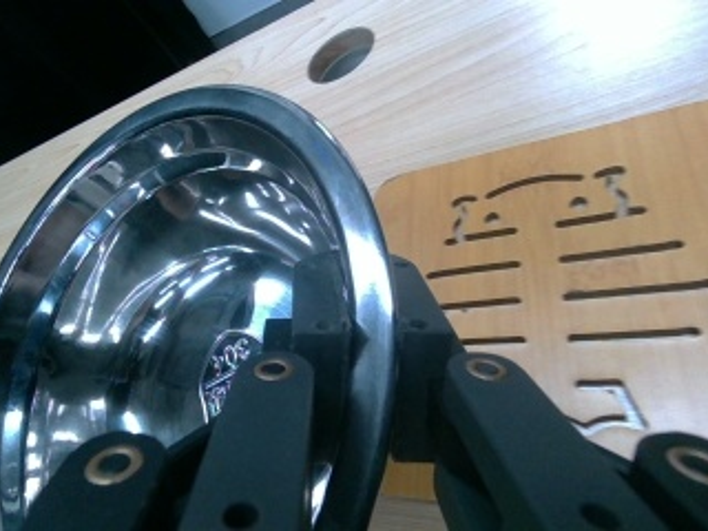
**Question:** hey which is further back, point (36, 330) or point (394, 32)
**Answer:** Point (394, 32)

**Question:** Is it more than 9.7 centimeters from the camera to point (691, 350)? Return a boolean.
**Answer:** True

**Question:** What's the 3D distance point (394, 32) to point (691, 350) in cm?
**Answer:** 24.1 centimeters

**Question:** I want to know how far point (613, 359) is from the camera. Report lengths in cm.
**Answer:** 15.7 centimeters

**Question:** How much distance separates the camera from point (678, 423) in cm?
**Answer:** 14.2 centimeters

